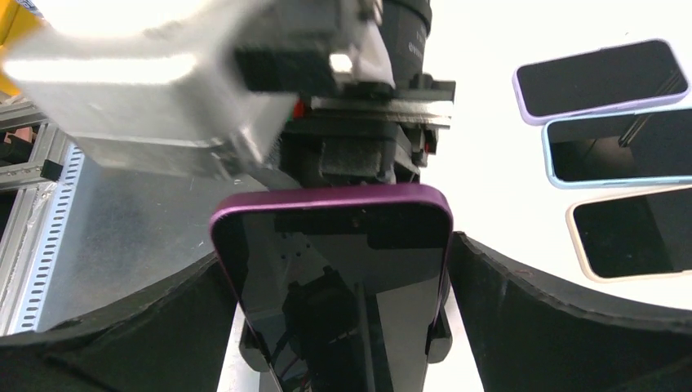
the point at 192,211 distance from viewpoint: 0.46m
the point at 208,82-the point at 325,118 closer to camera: the point at 208,82
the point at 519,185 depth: 0.36m
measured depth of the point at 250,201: 0.10m
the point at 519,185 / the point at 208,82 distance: 0.37m
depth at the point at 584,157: 0.35m
